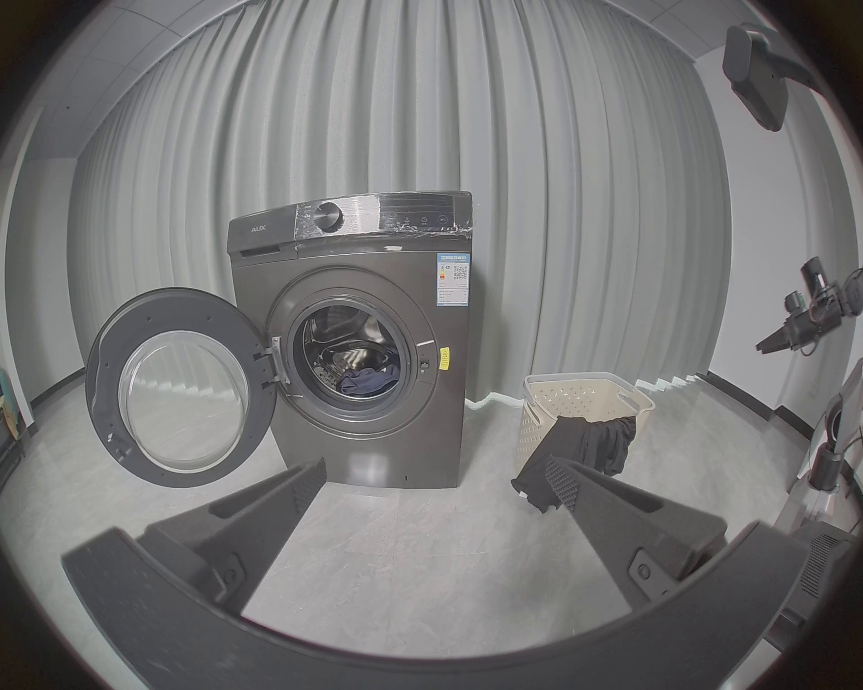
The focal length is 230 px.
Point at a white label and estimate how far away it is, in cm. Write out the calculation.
Location: (453, 267)
Endpoints: (452, 305), (453, 253)
Size in pixels = √((453 - 452)² + (305 - 253)²) = 52 px
True size ≈ 10.9 cm
Depth = focal length · true size / size in pixels = 230 · 10.9 / 52 = 48.2 cm
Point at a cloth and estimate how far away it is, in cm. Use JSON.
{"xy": [598, 446], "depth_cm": 47.4}
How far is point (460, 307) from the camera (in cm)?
49.5
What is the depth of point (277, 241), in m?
0.435
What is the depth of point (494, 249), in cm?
95.7
